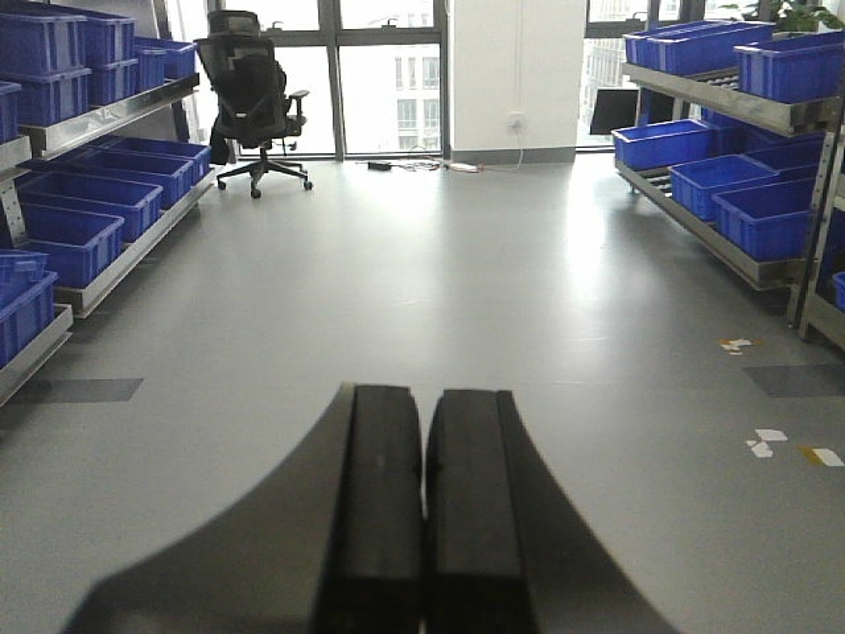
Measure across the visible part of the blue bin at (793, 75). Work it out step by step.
Real span ≈ 20.9 cm
Endpoints: (789, 38), (797, 102)
Apparent span = √((797 - 789)² + (102 - 38)²) = 64 px
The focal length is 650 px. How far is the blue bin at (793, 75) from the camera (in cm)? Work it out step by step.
Depth = focal length · real span / apparent span = 650 · 20.9 / 64 = 212.3 cm
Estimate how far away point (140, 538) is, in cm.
145.5
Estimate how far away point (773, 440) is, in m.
1.683
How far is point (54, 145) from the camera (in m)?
2.108
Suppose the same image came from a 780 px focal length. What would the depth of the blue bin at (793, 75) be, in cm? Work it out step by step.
Depth = focal length · real span / apparent span = 780 · 20.9 / 64 = 254.7 cm
